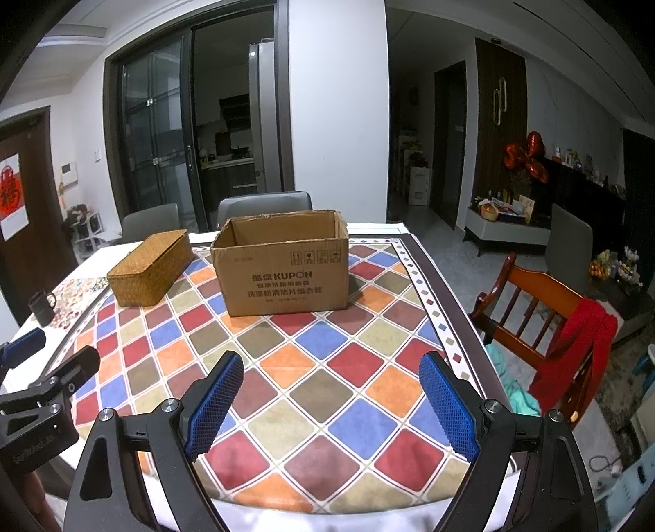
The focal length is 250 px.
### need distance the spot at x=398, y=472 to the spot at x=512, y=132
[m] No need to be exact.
2.87 m

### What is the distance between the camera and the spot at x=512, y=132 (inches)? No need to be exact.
67 in

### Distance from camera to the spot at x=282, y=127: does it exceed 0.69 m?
yes

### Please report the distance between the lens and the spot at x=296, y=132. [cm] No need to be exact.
131 cm

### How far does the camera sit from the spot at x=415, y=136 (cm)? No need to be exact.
339 cm

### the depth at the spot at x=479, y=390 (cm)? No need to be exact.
30 cm

